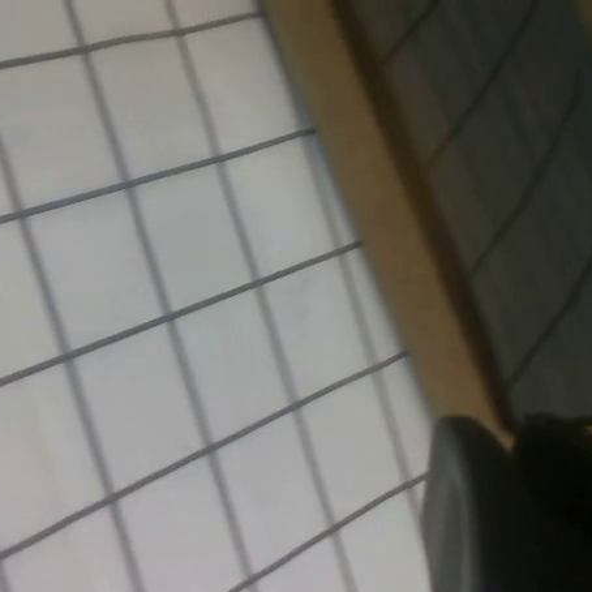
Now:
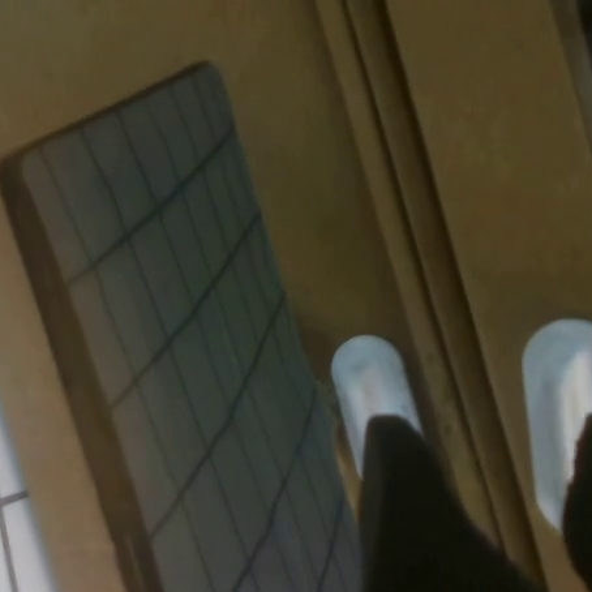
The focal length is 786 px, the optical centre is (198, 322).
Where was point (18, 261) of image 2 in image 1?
[342, 52]
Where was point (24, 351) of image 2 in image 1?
[351, 126]
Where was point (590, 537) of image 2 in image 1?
on the gripper
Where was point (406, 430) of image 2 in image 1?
on the gripper
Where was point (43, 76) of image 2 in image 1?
out of view
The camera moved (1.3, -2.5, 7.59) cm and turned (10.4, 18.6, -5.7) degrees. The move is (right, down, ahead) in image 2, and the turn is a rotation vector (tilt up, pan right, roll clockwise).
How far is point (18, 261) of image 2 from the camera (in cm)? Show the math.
Match in image 1: (342, 52)
Lens distortion: small
Without the rotation = (342, 52) rotated by (-10.4, -18.6, 5.7) degrees = (101, 209)
Parallax in x = 101 − 18 = 83 px
Pixels from centre = 101 − 198 = -97 px
Depth = (focal length × move right − pixels from centre × move ahead) / parallax = (786 × 1.3 − (-97) × 7.59) / 83 = (1021.8 − (-736.23)) / 83 = 1758.03 / 83 = 21.2 cm
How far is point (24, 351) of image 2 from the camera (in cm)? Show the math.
Match in image 1: (351, 126)
Lens distortion: small
Without the rotation = (351, 126) rotated by (-10.4, -18.6, 5.7) degrees = (103, 278)
Parallax in x = 103 − 24 = 79 px
Pixels from centre = 103 − 198 = -95 px
Depth = (focal length × move right − pixels from centre × move ahead) / parallax = (786 × 1.3 − (-95) × 7.59) / 79 = (1021.8 − (-721.05)) / 79 = 1742.85 / 79 = 22.1 cm
